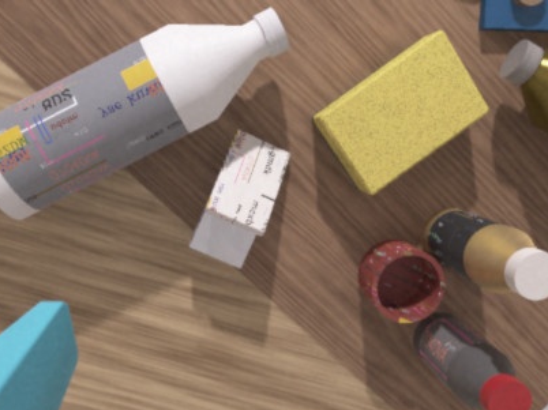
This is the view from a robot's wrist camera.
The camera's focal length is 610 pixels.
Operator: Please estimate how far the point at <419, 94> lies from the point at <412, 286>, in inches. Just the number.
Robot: 6.1
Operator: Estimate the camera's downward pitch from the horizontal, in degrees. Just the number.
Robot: 80
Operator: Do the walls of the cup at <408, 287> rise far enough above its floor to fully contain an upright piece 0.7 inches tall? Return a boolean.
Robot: true
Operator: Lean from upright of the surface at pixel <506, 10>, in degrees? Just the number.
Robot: 90
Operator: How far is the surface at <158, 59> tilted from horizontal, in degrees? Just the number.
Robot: 25
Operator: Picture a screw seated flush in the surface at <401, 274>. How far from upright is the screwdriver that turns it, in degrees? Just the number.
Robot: 0
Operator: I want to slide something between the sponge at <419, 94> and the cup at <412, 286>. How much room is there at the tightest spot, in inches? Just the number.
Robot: 1.8
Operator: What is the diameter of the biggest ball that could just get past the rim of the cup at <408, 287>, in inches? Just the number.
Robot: 1.9
